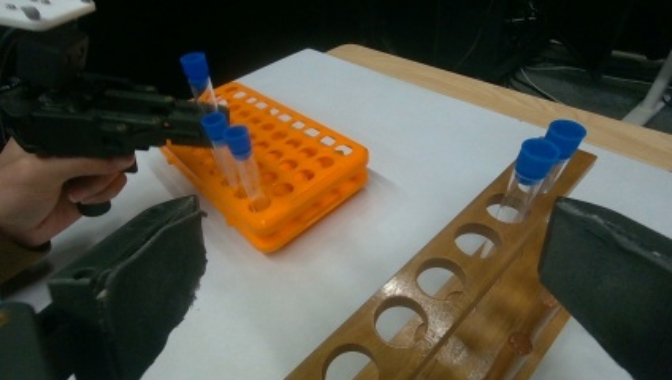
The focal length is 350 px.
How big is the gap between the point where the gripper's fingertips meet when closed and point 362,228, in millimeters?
190

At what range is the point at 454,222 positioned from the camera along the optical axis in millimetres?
184

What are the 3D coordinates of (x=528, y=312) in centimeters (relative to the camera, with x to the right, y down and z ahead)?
(12.0, 7.7, 21.3)

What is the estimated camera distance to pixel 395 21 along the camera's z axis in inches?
58.44

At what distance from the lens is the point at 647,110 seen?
1320 mm

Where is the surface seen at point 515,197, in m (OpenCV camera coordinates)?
(0.095, 0.004, 0.182)

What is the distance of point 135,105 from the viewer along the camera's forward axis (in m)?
0.259

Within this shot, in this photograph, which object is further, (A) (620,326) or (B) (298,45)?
(B) (298,45)

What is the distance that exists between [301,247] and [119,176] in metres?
0.160

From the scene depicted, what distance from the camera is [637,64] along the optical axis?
165.6 centimetres

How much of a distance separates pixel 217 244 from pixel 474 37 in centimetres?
145.6

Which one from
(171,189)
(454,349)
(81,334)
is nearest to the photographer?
(81,334)

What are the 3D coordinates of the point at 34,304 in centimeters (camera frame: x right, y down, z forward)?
(-24.7, 9.5, 28.1)

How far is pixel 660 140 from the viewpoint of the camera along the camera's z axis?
369 millimetres

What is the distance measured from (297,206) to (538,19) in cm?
189.1

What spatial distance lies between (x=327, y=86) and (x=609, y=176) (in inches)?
14.02

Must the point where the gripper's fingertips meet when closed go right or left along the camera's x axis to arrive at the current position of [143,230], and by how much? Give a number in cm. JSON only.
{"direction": "left", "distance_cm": 4.8}

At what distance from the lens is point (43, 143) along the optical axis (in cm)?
22.0

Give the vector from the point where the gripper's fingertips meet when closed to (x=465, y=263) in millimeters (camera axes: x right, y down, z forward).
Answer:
(53, 29, 53)

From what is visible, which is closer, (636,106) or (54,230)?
(54,230)

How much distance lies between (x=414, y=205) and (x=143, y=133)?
0.735 ft

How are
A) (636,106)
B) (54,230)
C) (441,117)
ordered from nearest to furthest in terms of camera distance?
(54,230)
(441,117)
(636,106)

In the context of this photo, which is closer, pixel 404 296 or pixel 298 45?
pixel 404 296

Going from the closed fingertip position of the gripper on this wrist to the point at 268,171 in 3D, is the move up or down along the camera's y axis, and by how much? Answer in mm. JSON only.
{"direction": "up", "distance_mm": 22}

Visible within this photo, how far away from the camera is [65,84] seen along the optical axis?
0.767 ft

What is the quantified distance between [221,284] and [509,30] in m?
1.711

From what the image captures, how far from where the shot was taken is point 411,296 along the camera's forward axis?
0.155m
